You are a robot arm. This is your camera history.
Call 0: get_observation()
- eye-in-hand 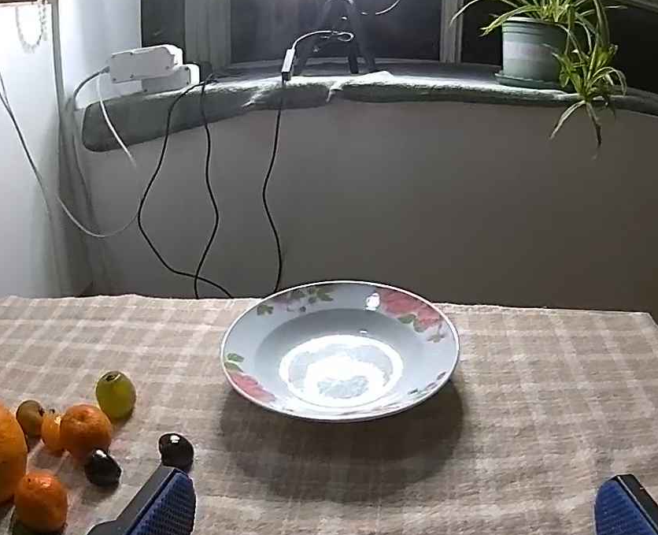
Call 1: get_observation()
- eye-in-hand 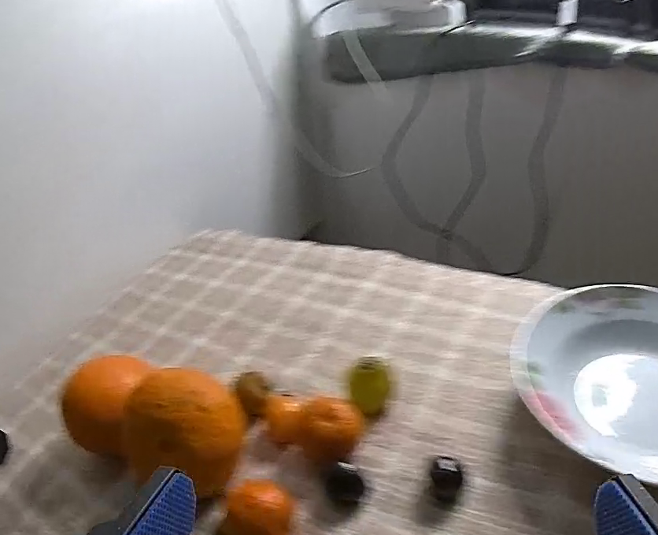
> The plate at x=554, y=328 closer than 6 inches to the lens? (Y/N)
N.
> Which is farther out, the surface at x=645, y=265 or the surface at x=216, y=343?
The surface at x=645, y=265.
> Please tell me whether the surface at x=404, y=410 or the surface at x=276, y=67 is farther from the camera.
The surface at x=276, y=67.
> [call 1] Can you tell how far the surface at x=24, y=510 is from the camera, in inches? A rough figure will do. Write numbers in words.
Ten inches.
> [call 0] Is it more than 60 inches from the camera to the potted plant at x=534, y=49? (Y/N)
N.
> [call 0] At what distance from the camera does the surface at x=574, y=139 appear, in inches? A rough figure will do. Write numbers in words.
Twenty-five inches.
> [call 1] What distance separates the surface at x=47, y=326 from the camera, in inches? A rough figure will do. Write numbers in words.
Seventeen inches.
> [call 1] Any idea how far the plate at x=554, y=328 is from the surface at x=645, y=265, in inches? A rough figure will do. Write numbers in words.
Sixteen inches.
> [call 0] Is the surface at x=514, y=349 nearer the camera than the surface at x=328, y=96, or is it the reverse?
The surface at x=514, y=349.
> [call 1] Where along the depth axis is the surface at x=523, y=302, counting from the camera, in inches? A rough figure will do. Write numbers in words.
Fifteen inches.
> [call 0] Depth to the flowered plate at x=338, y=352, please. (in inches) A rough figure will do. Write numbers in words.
Fifteen inches.
